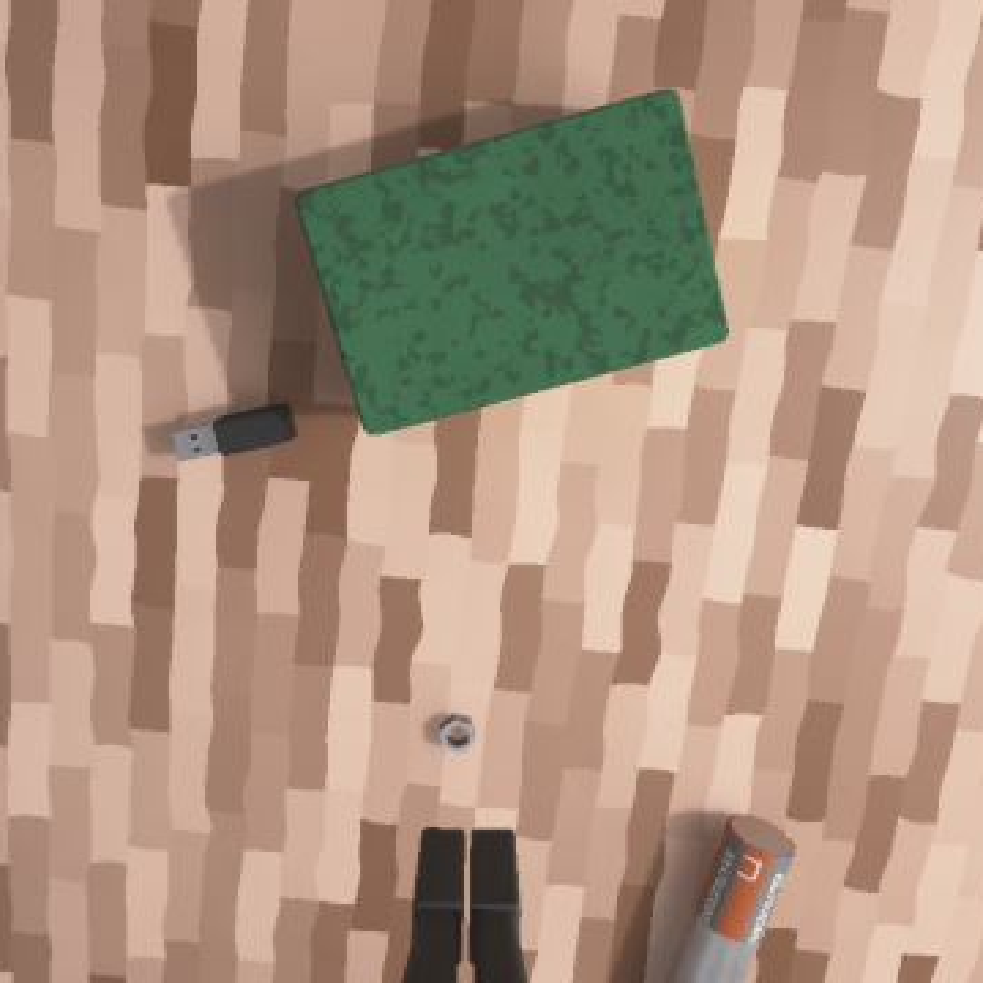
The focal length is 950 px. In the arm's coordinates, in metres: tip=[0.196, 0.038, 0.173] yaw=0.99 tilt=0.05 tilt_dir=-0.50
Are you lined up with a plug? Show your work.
Plug: at (236, 432)
Spot straight below the gripper: (471, 597)
Offset right in the image ~ -0.063 m
Offset up in the image ~ 0.048 m
Image right, in the arm's axes = (cos(yaw), sin(yaw)) = (cos(0.99), sin(0.99)) = (0.549, 0.836)
Image up, in the arm's axes = (-sin(yaw), cos(yaw)) = (-0.836, 0.549)
Move = offset right * image right + offset up * image up = -0.063 * (0.549, 0.836) + 0.048 * (-0.836, 0.549) = (-0.075, -0.026) m
Goal = tip + move = (0.196, 0.038) + (-0.075, -0.026) = (0.121, 0.012) m
Length of the move = sqrt((-0.075)**2 + (-0.026)**2) = 0.079 m
Lined up (within 0.02 m)? 0.079 >= 0.02, so no
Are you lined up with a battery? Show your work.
Battery: at (735, 902)
Spot straight below the gripper: (471, 597)
Offset right in the image ~ 0.080 m
Offset up in the image ~ -0.085 m
Image right, in the arm's axes = (cos(yaw), sin(yaw)) = (cos(0.99), sin(0.99)) = (0.549, 0.836)
Image up, in the arm's axes = (-sin(yaw), cos(yaw)) = (-0.836, 0.549)
Move = offset right * image right + offset up * image up = 0.080 * (0.549, 0.836) + (-0.085) * (-0.836, 0.549) = (0.115, 0.020) m
Goal = tip + move = (0.196, 0.038) + (0.115, 0.020) = (0.311, 0.058) m
Length of the move = sqrt(0.115**2 + 0.020**2) = 0.117 m
Lined up (within 0.02 m)? 0.117 >= 0.02, so no
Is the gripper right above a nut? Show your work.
Nut: at (457, 744)
Spot straight below the gripper: (471, 597)
Offset right in the image ~ -0.003 m
Offset up in the image ~ -0.045 m
Image right, in the arm's axes = (cos(yaw), sin(yaw)) = (cos(0.99), sin(0.99)) = (0.549, 0.836)
Image up, in the arm's axes = (-sin(yaw), cos(yaw)) = (-0.836, 0.549)
Move = offset right * image right + offset up * image up = -0.003 * (0.549, 0.836) + (-0.045) * (-0.836, 0.549) = (0.036, -0.027) m
Goal = tip + move = (0.196, 0.038) + (0.036, -0.027) = (0.232, 0.011) m
Length of the move = sqrt(0.036**2 + (-0.027)**2) = 0.045 m
Lined up (within 0.02 m)? 0.045 >= 0.02, so no
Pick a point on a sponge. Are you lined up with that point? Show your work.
Sponge: at (517, 263)
Spot straight below the gripper: (471, 597)
Offset right in the image ~ 0.009 m
Offset up in the image ~ 0.094 m
Image right, in the arm's axes = (cos(yaw), sin(yaw)) = (cos(0.99), sin(0.99)) = (0.549, 0.836)
Image up, in the arm's axes = (-sin(yaw), cos(yaw)) = (-0.836, 0.549)
Move = offset right * image right + offset up * image up = 0.009 * (0.549, 0.836) + 0.094 * (-0.836, 0.549) = (-0.074, 0.059) m
Goal = tip + move = (0.196, 0.038) + (-0.074, 0.059) = (0.122, 0.097) m
Length of the move = sqrt((-0.074)**2 + 0.059**2) = 0.095 m
Lined up (within 0.02 m)? 0.095 >= 0.02, so no
